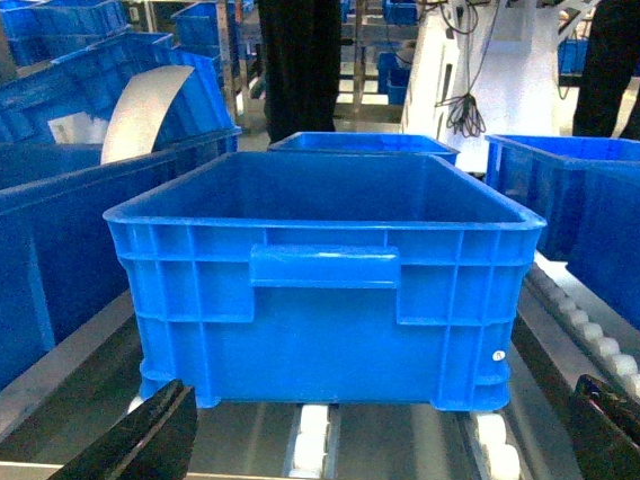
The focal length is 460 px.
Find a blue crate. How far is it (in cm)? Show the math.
Position in the image: (336, 278)
Edge pixels: (129, 278), (521, 282)
Span in the image = √((521 − 129)² + (282 − 278)²) = 392 px
True span ≈ 29.4 cm
Depth = focal length × true span ÷ span in the image = 460 × 29.4 ÷ 392 = 34.5 cm
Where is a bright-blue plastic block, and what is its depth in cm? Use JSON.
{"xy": [634, 254], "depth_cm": 55.2}
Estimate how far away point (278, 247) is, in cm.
31.8
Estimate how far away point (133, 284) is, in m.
0.34
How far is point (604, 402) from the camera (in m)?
0.09
